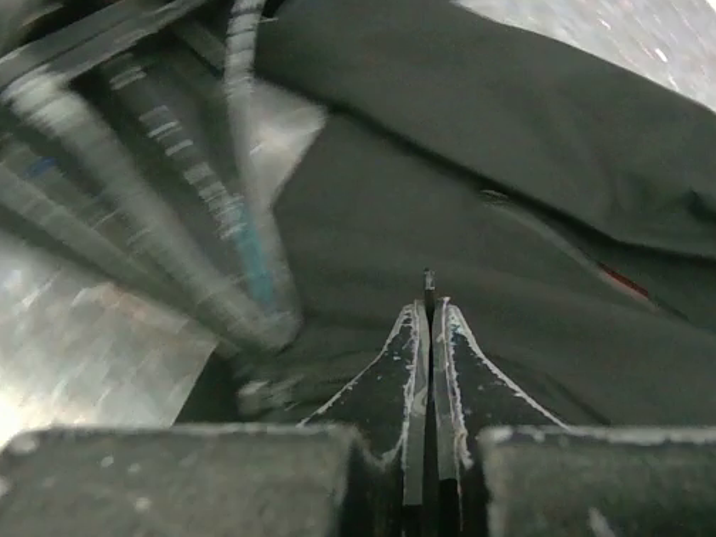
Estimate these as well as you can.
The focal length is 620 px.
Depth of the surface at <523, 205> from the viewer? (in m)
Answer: 0.300 meters.
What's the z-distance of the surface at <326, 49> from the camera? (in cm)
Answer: 30.8 centimeters.
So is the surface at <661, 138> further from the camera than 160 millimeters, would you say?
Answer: Yes.
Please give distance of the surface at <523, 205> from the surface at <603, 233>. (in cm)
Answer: 4.4 centimeters.
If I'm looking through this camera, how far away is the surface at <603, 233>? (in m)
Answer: 0.299 meters.
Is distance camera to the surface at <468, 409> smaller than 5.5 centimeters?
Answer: No.
